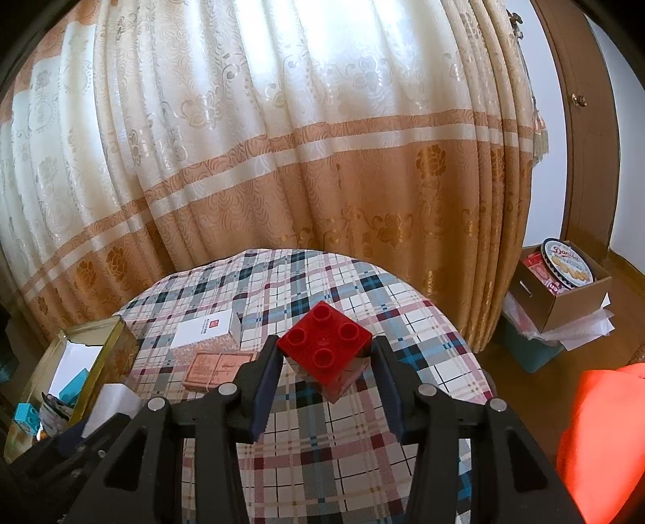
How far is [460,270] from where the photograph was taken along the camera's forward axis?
0.554 metres

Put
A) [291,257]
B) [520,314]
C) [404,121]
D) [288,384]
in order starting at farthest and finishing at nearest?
[520,314]
[404,121]
[291,257]
[288,384]

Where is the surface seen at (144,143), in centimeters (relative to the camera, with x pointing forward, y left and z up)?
(33.2, 35.1, 26.2)

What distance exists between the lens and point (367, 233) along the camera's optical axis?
22.03 inches

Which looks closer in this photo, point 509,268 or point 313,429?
point 313,429

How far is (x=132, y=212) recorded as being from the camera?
1.273 ft

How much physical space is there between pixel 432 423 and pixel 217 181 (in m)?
0.453

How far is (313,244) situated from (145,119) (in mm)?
447

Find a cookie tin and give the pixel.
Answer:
[568,277]

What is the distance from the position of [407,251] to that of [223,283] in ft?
1.397

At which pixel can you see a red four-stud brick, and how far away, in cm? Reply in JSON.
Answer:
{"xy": [325, 347], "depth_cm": 10.3}

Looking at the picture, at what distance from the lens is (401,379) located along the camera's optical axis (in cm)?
8.0

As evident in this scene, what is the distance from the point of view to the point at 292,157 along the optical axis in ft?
1.377

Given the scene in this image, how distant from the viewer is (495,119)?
356 millimetres

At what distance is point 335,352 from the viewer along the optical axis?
10.1 cm

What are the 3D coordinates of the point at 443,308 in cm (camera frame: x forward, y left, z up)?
(67.3, -34.9, -9.0)

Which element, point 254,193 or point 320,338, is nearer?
point 320,338

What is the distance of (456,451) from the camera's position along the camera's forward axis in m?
0.046

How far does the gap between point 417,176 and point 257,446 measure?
57.2cm
